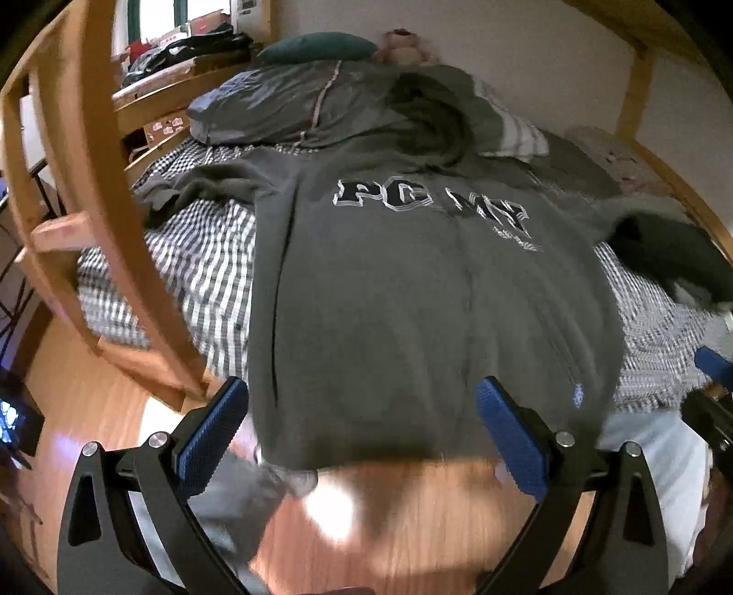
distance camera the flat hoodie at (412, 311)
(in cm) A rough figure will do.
~33 cm
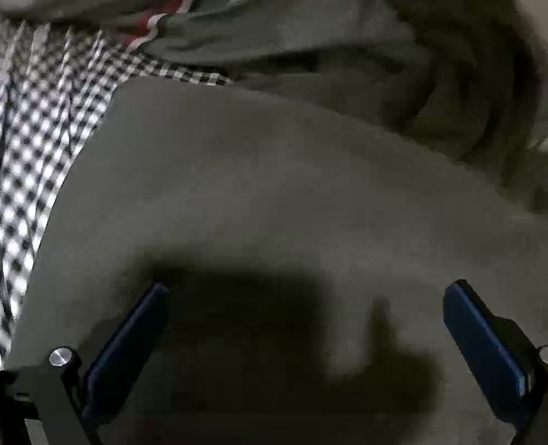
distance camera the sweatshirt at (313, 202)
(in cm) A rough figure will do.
~16 cm
